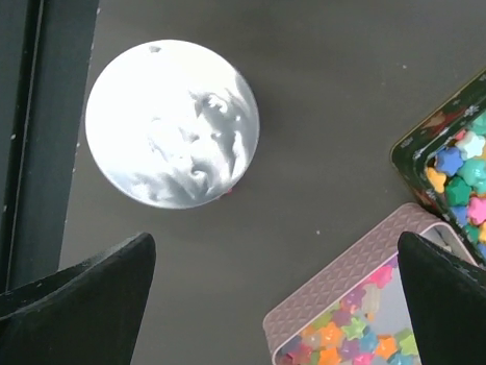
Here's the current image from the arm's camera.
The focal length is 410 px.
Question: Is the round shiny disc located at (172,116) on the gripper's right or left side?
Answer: left

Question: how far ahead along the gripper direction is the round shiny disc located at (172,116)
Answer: 7.3 cm

